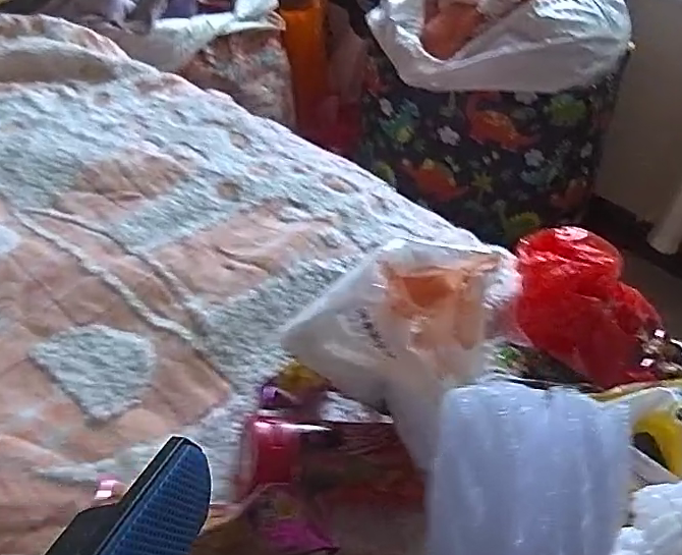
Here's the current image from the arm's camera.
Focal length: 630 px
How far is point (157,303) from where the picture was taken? ~295 mm.
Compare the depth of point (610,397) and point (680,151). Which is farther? Point (680,151).
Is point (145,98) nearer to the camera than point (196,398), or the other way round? Point (196,398).
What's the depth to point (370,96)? ~1264 mm.
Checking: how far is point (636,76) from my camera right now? ~1258 mm.
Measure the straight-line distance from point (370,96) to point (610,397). ~1084 mm.
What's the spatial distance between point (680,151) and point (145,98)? ~1193 mm.
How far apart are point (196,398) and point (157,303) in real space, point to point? ~59 mm.
